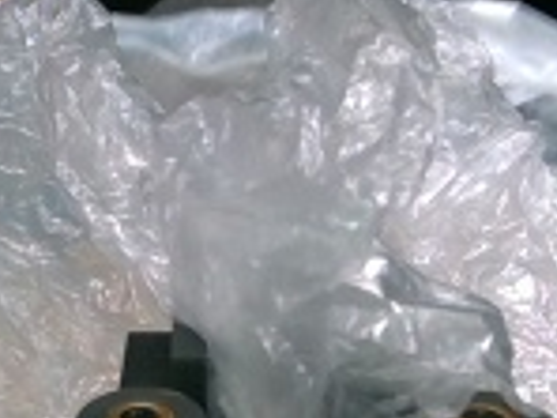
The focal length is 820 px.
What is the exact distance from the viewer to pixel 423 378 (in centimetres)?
8.0

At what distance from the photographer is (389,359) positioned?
0.080 m

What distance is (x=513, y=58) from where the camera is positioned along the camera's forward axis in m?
0.211

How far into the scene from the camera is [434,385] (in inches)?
3.12

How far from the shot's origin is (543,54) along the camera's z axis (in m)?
0.211

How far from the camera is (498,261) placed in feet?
0.327

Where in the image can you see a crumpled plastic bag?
(227,235)

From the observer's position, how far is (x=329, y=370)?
8.1 centimetres

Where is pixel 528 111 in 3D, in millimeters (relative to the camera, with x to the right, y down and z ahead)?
(62, -24, 212)

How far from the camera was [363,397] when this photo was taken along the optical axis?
0.262 feet
